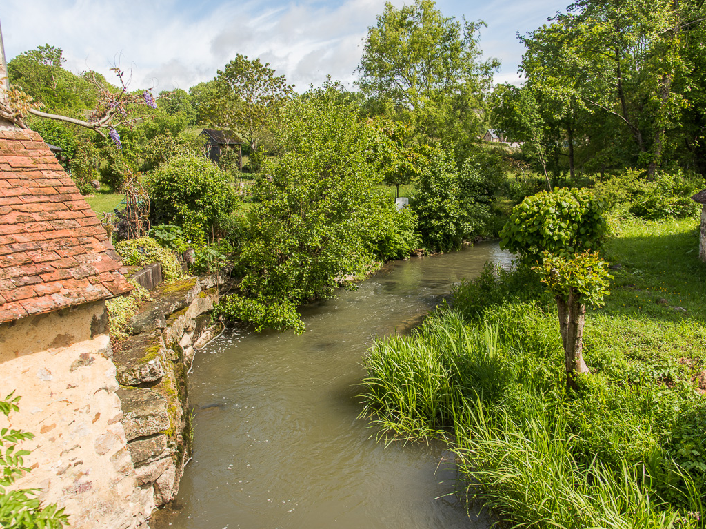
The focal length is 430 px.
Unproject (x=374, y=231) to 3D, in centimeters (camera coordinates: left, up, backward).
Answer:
(-62, 97, -1243)

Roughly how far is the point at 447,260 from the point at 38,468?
52.3ft

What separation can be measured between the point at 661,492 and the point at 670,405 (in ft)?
3.94

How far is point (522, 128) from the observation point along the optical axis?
2218 cm

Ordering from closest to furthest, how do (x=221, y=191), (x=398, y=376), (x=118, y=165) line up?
(x=398, y=376), (x=221, y=191), (x=118, y=165)

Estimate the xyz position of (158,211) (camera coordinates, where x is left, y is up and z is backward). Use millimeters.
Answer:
(5637, 1553, -12322)

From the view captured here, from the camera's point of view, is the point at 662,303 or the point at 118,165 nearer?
the point at 662,303

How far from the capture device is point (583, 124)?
23.6m

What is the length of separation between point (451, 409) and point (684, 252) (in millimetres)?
8712

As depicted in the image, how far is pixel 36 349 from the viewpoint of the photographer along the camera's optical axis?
3887 millimetres

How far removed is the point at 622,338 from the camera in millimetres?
6869

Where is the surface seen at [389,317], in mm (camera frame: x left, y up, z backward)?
(-924, -1372, -11057)

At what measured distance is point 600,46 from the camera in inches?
742

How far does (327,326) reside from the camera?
10707 mm

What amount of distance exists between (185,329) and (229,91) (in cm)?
2094

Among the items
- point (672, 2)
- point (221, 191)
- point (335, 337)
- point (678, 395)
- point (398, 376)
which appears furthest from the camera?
point (672, 2)

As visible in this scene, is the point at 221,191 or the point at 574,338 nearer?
the point at 574,338

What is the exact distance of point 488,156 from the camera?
22548 mm

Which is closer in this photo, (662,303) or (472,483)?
(472,483)

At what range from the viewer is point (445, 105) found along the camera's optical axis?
26.8 m

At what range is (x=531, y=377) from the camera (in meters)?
6.26

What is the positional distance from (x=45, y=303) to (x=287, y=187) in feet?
25.5

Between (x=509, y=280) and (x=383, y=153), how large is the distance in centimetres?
943
